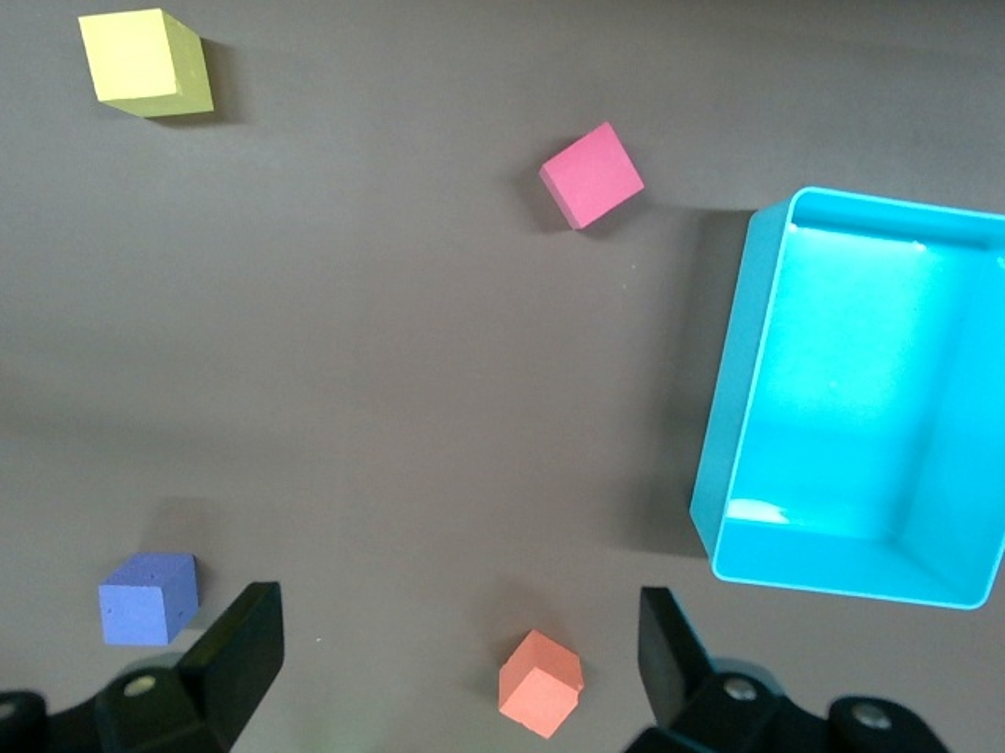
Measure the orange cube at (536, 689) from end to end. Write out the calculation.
Real size ≈ 8.1 cm
Edges: (518, 721), (562, 647)
Size in the image = sqrt((562 - 518)^2 + (721 - 647)^2) = 86 px
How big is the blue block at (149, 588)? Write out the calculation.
Real size ≈ 8.8 cm
Edges: (149, 552), (149, 645)
Size in the image = 645 - 552 = 93 px
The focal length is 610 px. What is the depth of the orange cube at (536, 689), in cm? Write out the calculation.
Distance = focal length * real size / size in the image = 610 * 8.1 / 86 = 57.5 cm
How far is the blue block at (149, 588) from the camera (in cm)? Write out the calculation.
Distance = focal length * real size / size in the image = 610 * 8.8 / 93 = 57.7 cm
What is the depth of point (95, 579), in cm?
61.7
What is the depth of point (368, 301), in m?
0.557
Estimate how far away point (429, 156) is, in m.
0.530
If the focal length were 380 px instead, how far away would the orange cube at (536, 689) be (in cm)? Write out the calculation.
Distance = focal length * real size / size in the image = 380 * 8.1 / 86 = 35.8 cm
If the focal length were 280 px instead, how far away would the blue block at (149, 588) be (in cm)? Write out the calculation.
Distance = focal length * real size / size in the image = 280 * 8.8 / 93 = 26.5 cm
